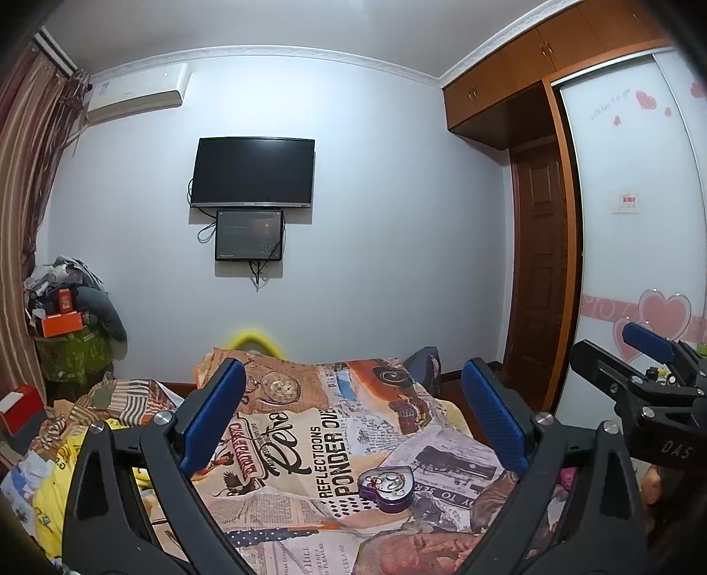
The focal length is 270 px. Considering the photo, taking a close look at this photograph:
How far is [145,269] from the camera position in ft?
4.297

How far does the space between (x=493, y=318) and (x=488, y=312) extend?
10.1 centimetres

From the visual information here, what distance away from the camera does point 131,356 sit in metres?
1.304

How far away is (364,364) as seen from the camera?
1053mm

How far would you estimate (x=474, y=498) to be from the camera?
1.039 ft

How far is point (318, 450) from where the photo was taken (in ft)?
1.632

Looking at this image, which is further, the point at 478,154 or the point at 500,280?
the point at 500,280

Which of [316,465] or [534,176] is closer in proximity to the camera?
[316,465]

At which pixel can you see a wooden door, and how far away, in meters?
[541,301], 1.772 meters

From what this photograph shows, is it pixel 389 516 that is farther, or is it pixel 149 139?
pixel 149 139

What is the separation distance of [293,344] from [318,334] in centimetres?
17.4

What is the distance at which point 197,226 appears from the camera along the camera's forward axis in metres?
1.402

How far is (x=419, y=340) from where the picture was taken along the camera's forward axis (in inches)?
76.17

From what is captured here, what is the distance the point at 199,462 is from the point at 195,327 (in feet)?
5.502

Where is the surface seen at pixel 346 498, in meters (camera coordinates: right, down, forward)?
(-0.014, 0.368, 0.365)

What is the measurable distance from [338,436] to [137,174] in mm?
1844

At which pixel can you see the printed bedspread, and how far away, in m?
[305, 446], 0.503 m

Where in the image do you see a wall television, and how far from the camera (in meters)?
(252,172), 1.402 meters

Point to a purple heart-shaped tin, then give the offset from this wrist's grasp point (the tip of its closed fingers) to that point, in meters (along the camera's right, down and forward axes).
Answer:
(387,494), offset (0.055, 0.312, 0.219)

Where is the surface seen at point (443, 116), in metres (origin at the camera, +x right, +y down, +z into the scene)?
(0.726, -1.377, 1.825)

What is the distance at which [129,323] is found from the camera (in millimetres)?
1290

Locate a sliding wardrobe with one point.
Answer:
(636, 248)
